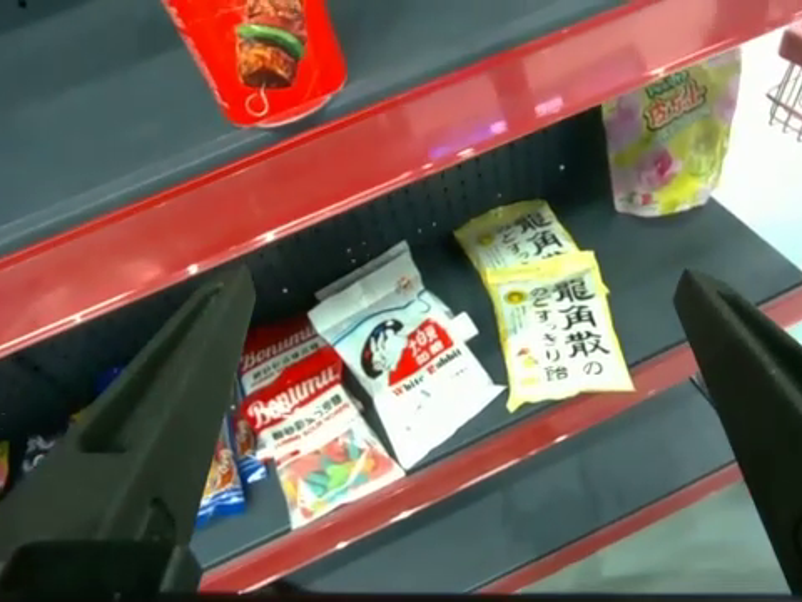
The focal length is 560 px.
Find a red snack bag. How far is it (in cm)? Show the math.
Pixel: (263, 42)
Endpoints: (199, 63), (343, 63)
Size in the image = 343 - 199 = 144 px
True size ≈ 6.4 cm
Depth = focal length · true size / size in the image = 560 · 6.4 / 144 = 24.9 cm
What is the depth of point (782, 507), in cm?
9.5
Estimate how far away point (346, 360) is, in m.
0.627
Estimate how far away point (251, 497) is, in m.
0.596
